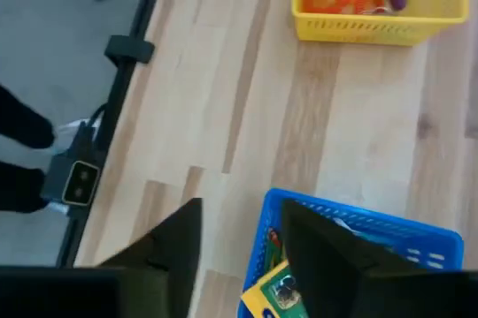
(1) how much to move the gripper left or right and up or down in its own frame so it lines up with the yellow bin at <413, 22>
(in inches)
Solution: Move the gripper 6.7 inches right and 3.2 inches up.
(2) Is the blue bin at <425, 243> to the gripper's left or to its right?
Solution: I'm going with right.
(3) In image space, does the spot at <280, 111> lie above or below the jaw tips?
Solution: The spot at <280, 111> appears above the jaw tips in the picture.
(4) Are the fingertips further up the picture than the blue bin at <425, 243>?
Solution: Yes.
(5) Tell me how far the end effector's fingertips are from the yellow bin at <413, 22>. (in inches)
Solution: The yellow bin at <413, 22> is 10.5 inches away.
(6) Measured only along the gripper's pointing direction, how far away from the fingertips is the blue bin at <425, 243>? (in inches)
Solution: It's 3.9 inches.
